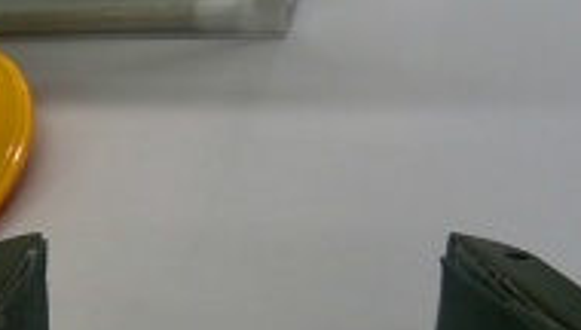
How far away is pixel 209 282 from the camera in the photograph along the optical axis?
0.172 m

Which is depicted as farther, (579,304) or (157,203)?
(157,203)

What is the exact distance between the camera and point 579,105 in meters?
0.209

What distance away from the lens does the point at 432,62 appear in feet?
0.753

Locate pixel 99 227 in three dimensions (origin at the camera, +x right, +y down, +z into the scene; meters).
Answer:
(-0.056, 0.018, 0.189)

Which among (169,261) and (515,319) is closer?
(515,319)

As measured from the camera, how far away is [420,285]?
168mm

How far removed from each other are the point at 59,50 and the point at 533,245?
18.4 cm

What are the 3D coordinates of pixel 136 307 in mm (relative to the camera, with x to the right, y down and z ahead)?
(-40, 37, 168)

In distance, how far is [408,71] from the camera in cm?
22.7

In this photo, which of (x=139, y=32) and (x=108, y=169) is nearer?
(x=108, y=169)

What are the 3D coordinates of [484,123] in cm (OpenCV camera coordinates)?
(5.5, -1.1, 20.7)

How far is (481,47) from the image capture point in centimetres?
23.3

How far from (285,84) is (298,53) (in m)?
0.017

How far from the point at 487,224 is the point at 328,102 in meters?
0.066

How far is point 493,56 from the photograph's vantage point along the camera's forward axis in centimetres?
22.9

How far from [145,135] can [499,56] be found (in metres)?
0.116

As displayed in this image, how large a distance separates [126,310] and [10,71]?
9.7 centimetres

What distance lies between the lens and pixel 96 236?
186 mm

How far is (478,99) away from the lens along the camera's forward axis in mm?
215

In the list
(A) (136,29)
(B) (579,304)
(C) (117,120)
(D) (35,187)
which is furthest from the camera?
(A) (136,29)

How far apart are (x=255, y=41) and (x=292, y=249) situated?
9.7 centimetres

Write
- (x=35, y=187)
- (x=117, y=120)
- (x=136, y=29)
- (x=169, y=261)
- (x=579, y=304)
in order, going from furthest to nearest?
(x=136, y=29) > (x=117, y=120) > (x=35, y=187) > (x=169, y=261) > (x=579, y=304)
